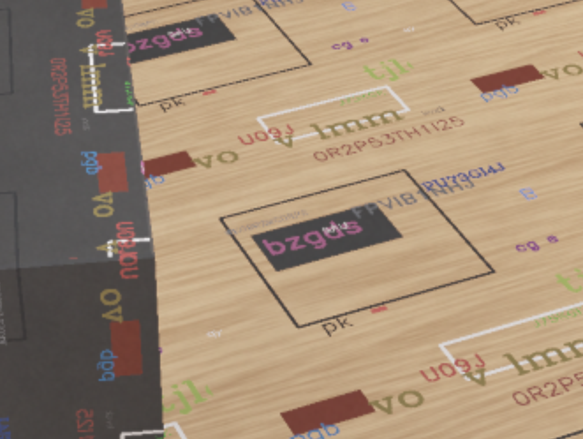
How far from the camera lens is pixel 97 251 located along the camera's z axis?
1.398 feet

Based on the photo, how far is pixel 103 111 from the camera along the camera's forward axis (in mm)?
472

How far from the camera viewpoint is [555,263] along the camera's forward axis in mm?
865

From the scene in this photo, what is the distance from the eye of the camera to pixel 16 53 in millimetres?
494

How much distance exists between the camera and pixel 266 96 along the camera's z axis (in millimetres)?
977
